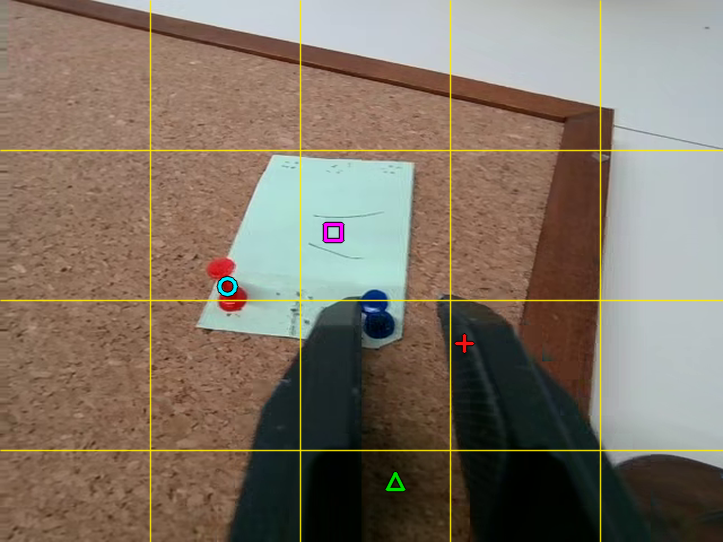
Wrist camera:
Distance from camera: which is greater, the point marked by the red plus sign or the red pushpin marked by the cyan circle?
red pushpin marked by the cyan circle
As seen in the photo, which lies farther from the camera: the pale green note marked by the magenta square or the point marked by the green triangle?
pale green note marked by the magenta square
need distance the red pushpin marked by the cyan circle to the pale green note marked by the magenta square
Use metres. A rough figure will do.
0.04
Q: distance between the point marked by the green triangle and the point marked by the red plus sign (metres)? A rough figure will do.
0.03
